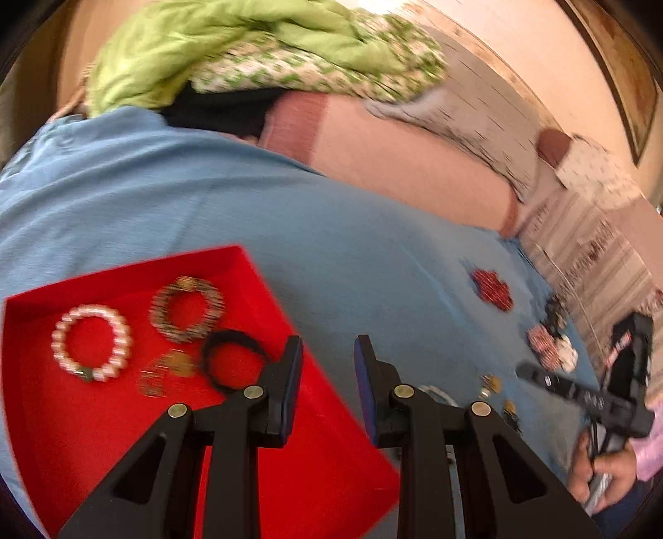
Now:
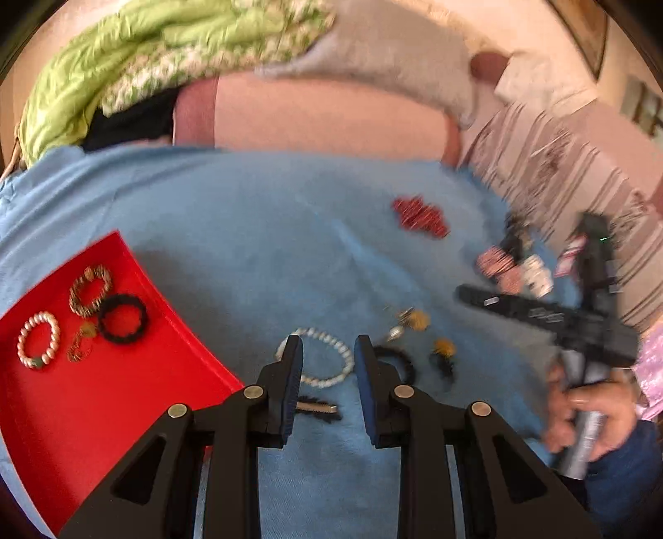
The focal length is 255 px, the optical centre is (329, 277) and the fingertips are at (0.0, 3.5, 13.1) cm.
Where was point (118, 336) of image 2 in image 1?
[226, 387]
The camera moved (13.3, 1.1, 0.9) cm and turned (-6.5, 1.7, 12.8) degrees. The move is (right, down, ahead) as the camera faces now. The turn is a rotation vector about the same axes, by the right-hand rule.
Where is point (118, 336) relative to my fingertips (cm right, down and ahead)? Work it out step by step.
Match in image 1: (226, 387)
Lens distortion: too large to triangulate
Depth ≈ 16.0 cm
Right of the camera ≈ -18.3 cm
Down from the camera ≈ 5.1 cm
Offset = (right, down, depth) - fingertips = (-18.3, 5.1, 16.0) - (0.0, 3.5, 13.1) = (-18.3, 1.6, 2.9) cm
Would the fingertips close on that exact spot? no
